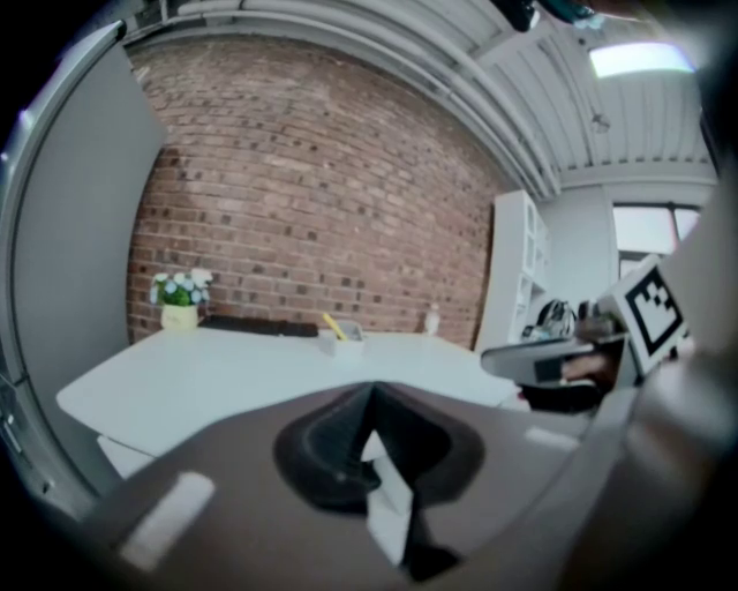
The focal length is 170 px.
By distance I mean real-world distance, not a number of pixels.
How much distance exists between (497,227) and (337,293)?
1.338m

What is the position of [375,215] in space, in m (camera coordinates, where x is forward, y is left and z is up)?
(0.795, -0.023, 0.392)

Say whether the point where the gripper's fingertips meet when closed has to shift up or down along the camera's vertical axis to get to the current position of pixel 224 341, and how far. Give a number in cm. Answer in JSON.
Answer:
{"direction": "down", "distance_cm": 8.1}

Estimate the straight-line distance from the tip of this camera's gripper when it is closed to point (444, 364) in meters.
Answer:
0.564

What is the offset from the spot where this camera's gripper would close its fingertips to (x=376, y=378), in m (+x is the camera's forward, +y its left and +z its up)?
(0.319, -0.007, -0.160)

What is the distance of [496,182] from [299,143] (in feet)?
5.648

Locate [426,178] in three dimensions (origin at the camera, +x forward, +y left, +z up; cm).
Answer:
(90.0, -33.2, 70.9)

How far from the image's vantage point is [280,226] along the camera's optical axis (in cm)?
62.5

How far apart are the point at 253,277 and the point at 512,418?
76.8cm

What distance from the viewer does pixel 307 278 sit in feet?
2.300

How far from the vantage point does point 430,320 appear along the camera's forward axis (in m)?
0.923

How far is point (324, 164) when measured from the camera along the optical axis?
656 mm

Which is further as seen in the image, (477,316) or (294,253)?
(477,316)

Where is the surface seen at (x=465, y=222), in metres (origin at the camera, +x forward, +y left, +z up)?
(1.092, -0.672, 0.527)

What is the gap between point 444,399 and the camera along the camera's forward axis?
2.83 inches

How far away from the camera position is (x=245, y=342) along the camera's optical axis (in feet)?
1.488

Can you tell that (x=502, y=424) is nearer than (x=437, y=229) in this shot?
Yes

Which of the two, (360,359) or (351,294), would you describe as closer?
(360,359)

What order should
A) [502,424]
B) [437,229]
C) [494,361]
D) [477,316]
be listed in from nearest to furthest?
[502,424]
[494,361]
[437,229]
[477,316]

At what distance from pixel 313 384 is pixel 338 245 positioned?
0.574 m

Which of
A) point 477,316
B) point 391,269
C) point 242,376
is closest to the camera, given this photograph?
point 242,376

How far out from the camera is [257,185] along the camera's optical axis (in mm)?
556

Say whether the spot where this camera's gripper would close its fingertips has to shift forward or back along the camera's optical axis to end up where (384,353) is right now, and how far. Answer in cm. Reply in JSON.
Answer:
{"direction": "forward", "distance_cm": 49.2}

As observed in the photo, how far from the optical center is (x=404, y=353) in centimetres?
62.7

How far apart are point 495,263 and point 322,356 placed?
136.6 centimetres

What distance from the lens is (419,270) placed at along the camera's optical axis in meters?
0.952

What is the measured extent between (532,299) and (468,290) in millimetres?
1193
